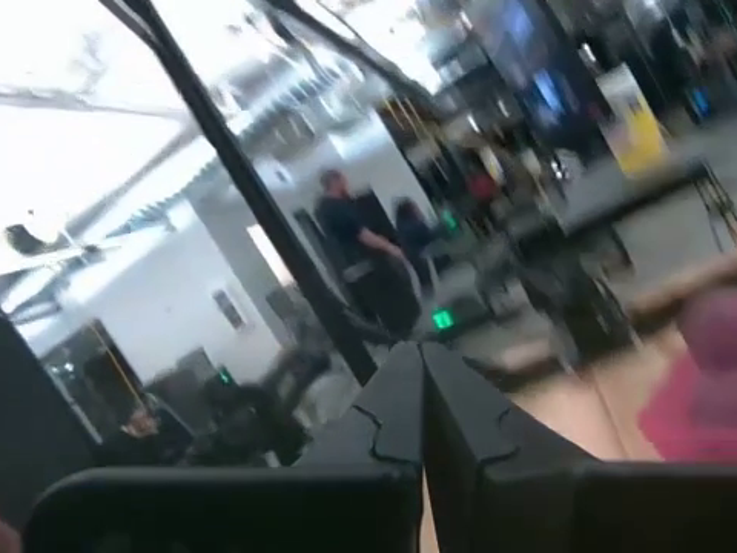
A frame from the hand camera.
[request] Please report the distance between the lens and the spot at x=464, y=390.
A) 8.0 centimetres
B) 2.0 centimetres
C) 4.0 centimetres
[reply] A)
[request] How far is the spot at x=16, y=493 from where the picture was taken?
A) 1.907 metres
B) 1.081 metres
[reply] A)
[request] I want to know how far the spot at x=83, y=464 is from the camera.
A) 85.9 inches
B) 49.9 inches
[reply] A)
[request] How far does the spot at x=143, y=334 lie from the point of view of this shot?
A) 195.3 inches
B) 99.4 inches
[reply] A)
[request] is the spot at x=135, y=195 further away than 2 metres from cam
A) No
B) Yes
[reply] B)
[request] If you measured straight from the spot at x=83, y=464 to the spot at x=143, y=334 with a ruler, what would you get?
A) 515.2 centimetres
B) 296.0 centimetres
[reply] B)
